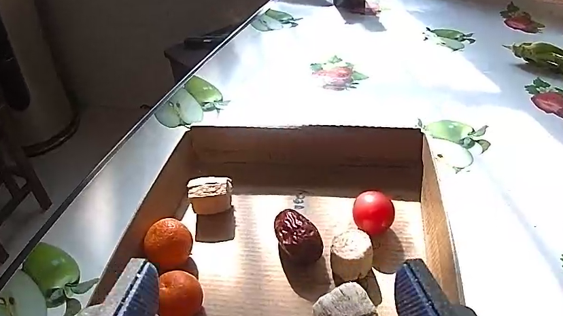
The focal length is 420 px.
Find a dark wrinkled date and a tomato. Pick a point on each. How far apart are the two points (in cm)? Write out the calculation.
Dark wrinkled date: at (300, 238), depth ≈ 26.2 cm
Tomato: at (372, 211), depth ≈ 27.5 cm
Gap in the image plane ≈ 5.1 cm
Depth gap = 27.5 − 26.2 = 1.3 cm
Total distance = √(gap in the image plane² + depth gap²) = √(5.1² + 1.3²) = 5.3 cm
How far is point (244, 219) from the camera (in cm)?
31.2
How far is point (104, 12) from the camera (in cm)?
168.2
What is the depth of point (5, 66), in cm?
152.7
